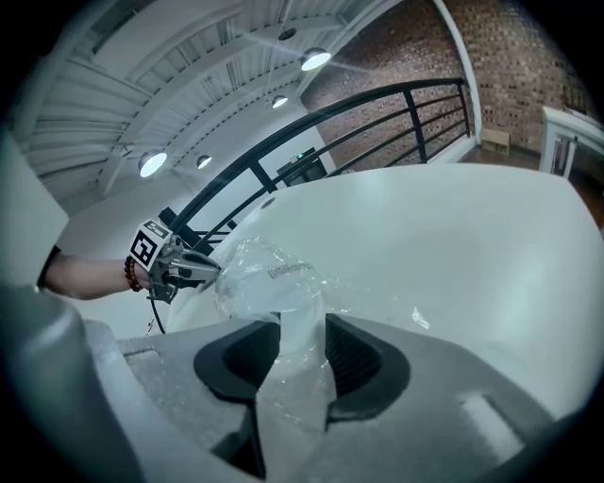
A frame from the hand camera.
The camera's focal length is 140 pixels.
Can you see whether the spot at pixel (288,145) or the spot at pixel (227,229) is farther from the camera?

the spot at pixel (288,145)

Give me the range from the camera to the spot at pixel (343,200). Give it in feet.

0.8 ft

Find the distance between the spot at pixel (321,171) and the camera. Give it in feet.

19.1 ft

